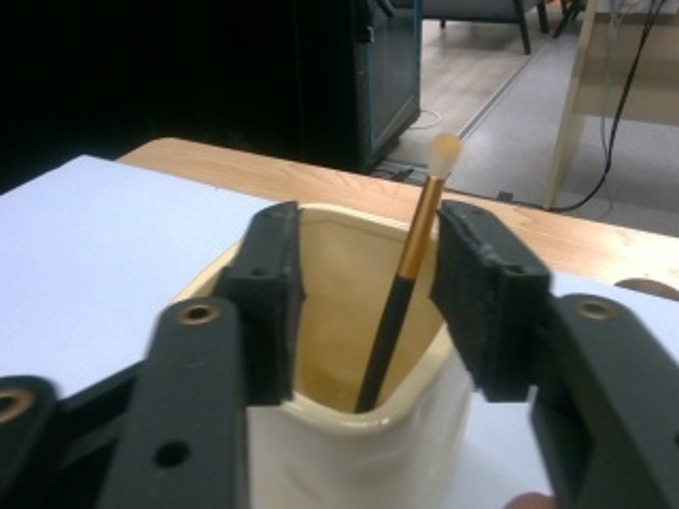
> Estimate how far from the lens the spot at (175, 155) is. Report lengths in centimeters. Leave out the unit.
54.0
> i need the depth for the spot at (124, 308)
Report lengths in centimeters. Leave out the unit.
31.0
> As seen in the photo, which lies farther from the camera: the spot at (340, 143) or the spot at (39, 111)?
spot at (340, 143)
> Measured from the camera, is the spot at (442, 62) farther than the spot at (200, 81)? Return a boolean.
True
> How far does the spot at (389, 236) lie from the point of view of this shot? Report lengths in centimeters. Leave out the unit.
17.0
